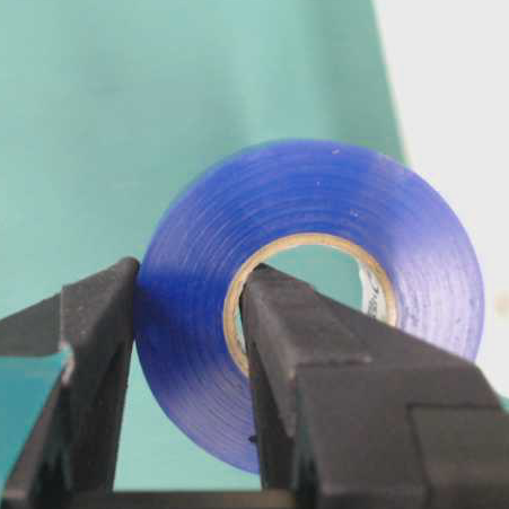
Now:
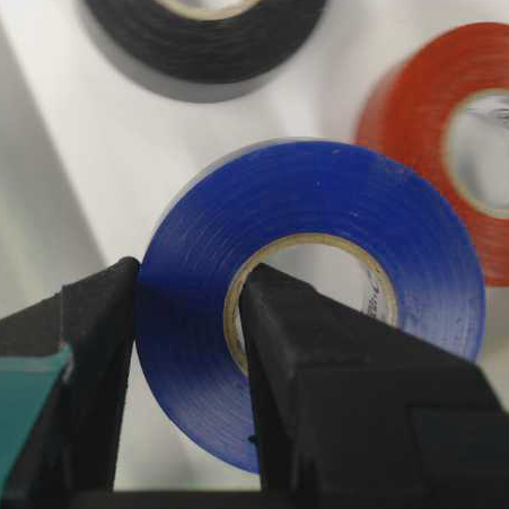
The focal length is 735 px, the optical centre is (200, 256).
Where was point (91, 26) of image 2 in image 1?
out of view
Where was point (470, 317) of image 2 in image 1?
moved
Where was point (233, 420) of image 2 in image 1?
moved
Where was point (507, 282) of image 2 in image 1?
out of view
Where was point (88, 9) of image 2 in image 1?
out of view
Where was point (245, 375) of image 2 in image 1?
moved
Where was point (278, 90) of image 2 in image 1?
out of view
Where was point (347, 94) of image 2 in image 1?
out of view
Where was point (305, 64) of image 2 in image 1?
out of view
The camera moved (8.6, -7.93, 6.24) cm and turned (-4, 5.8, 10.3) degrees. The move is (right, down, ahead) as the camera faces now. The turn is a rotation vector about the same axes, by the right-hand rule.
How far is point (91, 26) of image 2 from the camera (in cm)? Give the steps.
In image 1: out of view, so can't triangulate
Estimated depth ≈ 19.0 cm
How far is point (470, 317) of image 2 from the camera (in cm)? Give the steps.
In image 1: it moved, so can't triangulate
Estimated depth ≈ 13.7 cm
